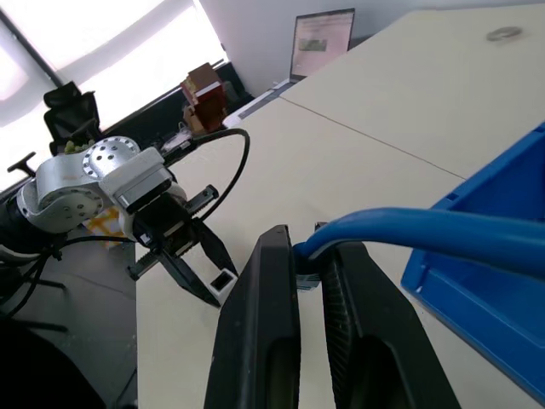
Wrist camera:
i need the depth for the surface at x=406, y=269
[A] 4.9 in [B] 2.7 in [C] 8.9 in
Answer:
[C]
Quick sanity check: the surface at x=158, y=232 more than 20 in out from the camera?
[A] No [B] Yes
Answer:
[A]
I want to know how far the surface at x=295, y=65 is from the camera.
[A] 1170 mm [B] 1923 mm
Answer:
[A]
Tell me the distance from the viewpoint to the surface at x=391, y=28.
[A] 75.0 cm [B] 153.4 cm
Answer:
[A]
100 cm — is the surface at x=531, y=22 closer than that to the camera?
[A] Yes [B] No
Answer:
[A]
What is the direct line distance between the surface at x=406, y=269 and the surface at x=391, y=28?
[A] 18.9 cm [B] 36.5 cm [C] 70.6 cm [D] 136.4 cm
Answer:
[C]
